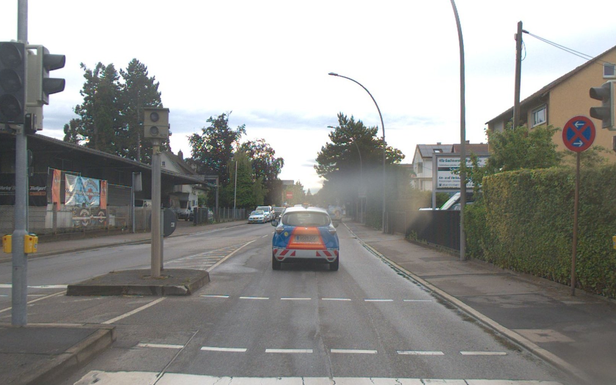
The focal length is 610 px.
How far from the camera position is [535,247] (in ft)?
41.2

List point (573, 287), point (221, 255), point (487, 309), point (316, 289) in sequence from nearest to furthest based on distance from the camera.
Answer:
1. point (487, 309)
2. point (573, 287)
3. point (316, 289)
4. point (221, 255)

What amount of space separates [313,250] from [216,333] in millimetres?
7218

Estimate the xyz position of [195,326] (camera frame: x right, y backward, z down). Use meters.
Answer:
(-1.45, -7.90, 1.65)

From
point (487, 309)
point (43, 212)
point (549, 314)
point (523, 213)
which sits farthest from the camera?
point (43, 212)

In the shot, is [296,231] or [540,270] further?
[296,231]

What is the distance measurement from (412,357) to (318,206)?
848 centimetres

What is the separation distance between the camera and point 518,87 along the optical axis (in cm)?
1815

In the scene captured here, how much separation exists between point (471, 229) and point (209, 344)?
38.3ft

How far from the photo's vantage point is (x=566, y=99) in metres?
43.5

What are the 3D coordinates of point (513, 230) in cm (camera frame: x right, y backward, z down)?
(456, -1367, 80)

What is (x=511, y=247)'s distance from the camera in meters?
14.0

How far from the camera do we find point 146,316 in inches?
339

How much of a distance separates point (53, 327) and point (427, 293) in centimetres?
686

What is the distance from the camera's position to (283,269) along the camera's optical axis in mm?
15382

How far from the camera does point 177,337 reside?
722 cm

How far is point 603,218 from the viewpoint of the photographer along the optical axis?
32.0 feet

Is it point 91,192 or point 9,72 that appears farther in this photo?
point 91,192

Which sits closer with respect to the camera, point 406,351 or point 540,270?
point 406,351

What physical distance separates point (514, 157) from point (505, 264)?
3.07 metres

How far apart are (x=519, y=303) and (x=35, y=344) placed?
23.2 ft

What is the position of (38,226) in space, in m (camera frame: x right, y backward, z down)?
(-11.66, -26.50, 1.40)

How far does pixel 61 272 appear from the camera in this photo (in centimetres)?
1490
